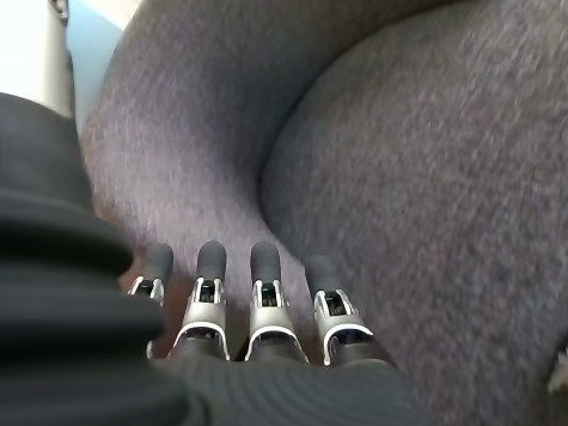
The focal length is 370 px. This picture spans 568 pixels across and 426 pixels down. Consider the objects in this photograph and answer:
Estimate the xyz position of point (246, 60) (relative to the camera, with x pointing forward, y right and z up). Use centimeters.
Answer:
(78.8, -8.0, 33.7)

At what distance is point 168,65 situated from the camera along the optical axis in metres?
0.754

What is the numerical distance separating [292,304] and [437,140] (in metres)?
0.277

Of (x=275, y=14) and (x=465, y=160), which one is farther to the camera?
(x=275, y=14)

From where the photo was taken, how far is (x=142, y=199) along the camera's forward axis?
1.779ft

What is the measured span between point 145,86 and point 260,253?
0.704 metres

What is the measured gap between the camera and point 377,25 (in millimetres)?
728

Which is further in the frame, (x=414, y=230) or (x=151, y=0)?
(x=151, y=0)

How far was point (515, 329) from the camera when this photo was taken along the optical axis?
384 millimetres

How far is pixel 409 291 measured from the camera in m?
0.456

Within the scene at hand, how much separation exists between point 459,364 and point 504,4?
1.504 feet

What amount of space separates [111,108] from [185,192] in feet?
0.895

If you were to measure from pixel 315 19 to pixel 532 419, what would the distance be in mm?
695

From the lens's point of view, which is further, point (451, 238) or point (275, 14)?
point (275, 14)

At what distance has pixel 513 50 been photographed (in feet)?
1.588

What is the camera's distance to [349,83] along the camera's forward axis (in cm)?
71.7

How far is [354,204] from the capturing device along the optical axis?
566mm

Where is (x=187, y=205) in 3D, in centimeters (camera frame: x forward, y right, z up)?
(57.9, -15.5, 1.3)

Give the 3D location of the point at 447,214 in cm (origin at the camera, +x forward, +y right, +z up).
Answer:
(45.7, 17.9, 0.1)

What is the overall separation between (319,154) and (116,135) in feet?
1.266

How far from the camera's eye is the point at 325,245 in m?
0.576
